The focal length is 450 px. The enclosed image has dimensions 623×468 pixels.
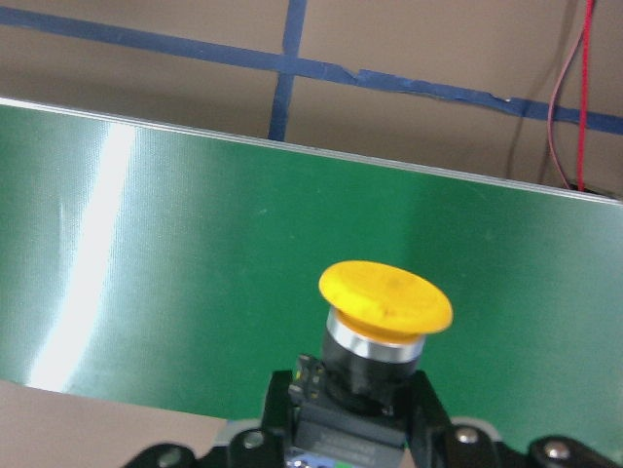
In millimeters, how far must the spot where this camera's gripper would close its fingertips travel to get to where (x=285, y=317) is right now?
79

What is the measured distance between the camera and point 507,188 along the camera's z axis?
0.211 metres

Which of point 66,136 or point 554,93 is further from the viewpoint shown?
point 554,93

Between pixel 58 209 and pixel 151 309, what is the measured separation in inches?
2.64

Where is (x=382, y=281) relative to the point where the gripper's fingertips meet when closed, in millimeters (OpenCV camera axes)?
(13, -41, 1)

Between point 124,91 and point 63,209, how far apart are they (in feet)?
0.294

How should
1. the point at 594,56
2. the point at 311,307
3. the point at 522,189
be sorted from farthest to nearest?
1. the point at 594,56
2. the point at 311,307
3. the point at 522,189

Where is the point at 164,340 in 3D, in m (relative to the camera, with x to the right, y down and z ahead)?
(-0.078, 0.056, 0.238)

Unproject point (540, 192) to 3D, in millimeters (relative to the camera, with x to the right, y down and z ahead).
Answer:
(105, -19, 210)

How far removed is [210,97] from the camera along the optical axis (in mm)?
272

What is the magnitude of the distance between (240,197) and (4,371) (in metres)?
0.166

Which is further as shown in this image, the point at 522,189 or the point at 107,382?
the point at 107,382

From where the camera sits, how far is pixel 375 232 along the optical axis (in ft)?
0.719

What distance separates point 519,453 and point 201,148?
0.172 m

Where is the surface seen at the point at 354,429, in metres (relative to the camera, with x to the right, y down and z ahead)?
(0.011, 0.054, 0.125)

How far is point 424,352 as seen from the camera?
23.5 cm

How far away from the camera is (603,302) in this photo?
0.223 meters

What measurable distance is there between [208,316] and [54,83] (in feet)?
0.566

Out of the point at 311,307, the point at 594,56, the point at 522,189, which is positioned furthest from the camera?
the point at 594,56

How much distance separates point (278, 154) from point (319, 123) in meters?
0.072

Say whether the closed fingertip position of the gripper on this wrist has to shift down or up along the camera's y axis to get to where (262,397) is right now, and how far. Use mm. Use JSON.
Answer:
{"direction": "down", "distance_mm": 31}

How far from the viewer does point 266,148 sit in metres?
0.210

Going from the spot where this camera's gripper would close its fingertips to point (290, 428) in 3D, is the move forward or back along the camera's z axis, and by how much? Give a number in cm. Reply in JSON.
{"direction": "back", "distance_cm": 3.6}

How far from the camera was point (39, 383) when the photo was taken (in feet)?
0.808

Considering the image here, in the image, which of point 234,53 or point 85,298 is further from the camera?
point 234,53

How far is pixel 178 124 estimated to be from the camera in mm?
277

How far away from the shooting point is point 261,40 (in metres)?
0.262
